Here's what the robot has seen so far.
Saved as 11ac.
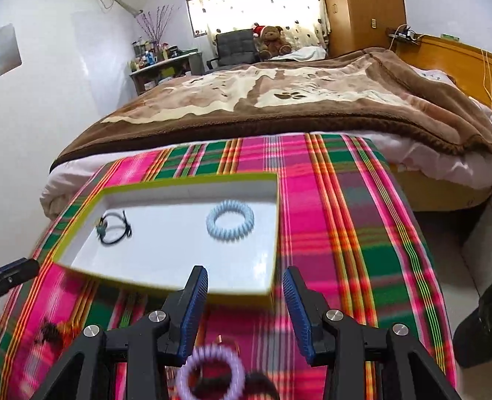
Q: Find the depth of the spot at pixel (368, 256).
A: 18.9 cm.
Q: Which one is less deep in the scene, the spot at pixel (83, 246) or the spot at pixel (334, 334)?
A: The spot at pixel (334, 334).
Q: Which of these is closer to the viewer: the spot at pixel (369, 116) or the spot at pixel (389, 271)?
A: The spot at pixel (389, 271).
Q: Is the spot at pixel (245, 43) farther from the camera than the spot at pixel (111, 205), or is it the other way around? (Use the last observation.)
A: The spot at pixel (245, 43).
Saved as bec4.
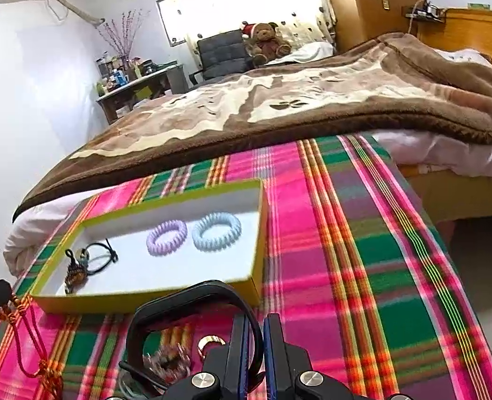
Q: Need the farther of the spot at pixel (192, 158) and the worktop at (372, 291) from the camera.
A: The spot at pixel (192, 158).
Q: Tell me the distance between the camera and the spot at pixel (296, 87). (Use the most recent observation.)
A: 117.4 cm.
